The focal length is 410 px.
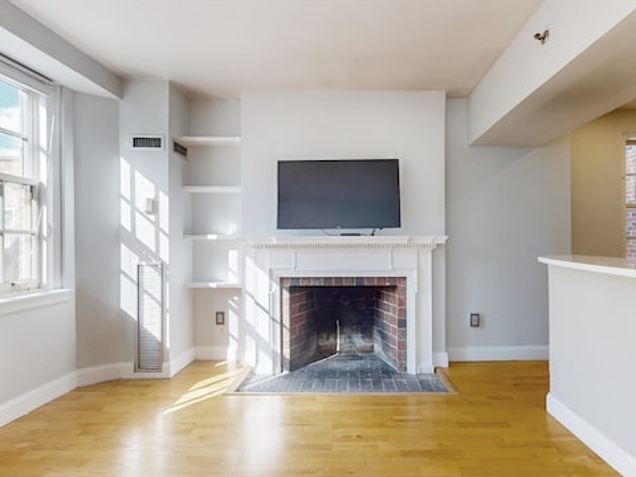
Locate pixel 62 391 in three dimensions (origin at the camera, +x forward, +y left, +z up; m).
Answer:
(3.21, 1.89, -1.15)

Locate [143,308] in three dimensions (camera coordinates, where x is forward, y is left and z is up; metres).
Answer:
(3.50, 1.43, -0.58)

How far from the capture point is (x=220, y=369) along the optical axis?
364 cm

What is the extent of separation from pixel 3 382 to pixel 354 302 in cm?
264

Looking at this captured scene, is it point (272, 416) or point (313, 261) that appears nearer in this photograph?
point (272, 416)

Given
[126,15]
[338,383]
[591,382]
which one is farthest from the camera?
[338,383]

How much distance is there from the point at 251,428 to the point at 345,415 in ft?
1.95

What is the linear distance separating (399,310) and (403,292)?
17cm

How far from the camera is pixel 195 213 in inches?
155

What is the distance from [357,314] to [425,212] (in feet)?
3.98

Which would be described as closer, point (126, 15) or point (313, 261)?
point (126, 15)

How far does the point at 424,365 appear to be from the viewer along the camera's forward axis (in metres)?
3.44

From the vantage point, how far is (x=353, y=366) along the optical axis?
141 inches

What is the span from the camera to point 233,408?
2794mm

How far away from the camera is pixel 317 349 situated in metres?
3.87

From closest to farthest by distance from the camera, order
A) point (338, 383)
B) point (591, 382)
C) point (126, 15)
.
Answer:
point (591, 382) < point (126, 15) < point (338, 383)

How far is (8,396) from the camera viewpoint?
2.77 m

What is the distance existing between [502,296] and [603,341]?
5.64ft

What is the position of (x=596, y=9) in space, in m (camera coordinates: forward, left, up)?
(1.70, -1.24, 1.02)

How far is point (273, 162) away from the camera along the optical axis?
12.0ft

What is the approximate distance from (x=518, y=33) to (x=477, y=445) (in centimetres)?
252

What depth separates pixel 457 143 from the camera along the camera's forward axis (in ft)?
12.2

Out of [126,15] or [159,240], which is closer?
[126,15]
